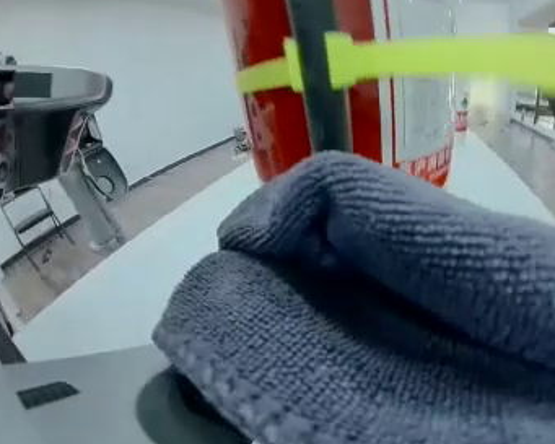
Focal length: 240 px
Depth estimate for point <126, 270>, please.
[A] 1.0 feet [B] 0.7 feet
[A] 1.0 feet
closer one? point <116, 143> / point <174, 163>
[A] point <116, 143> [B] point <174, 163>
[A] point <116, 143>
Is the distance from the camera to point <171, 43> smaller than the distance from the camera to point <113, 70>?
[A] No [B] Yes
[A] No
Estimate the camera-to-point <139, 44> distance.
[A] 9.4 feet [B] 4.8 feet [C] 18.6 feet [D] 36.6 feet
[A] 9.4 feet
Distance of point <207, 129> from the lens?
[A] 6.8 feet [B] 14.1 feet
[B] 14.1 feet
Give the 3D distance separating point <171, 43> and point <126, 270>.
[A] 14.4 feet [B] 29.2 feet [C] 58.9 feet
[A] 14.4 feet
